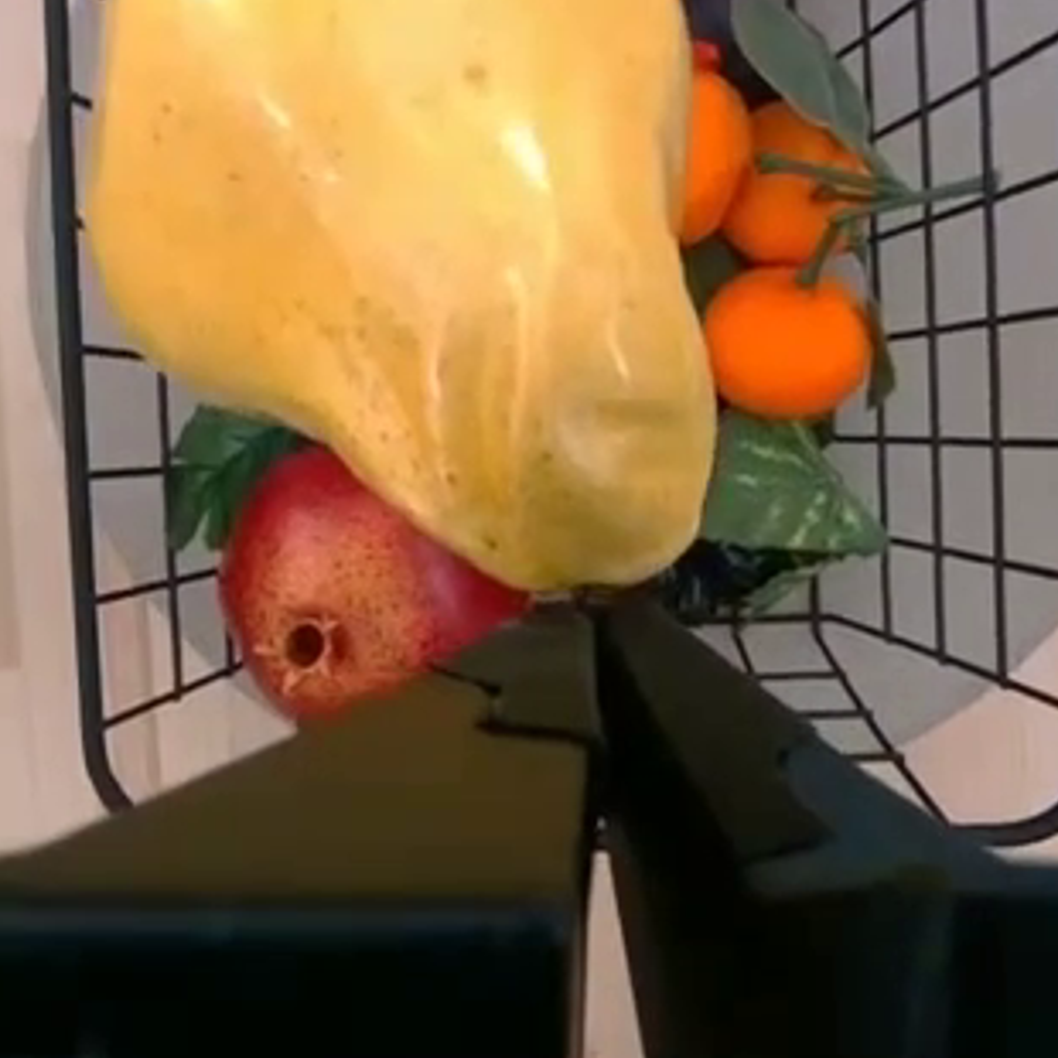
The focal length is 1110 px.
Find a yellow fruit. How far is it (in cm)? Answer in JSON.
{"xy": [380, 199], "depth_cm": 11.9}
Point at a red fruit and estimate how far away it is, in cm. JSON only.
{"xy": [349, 602], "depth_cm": 25.5}
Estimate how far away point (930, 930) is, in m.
0.040
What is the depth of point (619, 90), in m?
0.120
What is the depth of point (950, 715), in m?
0.350
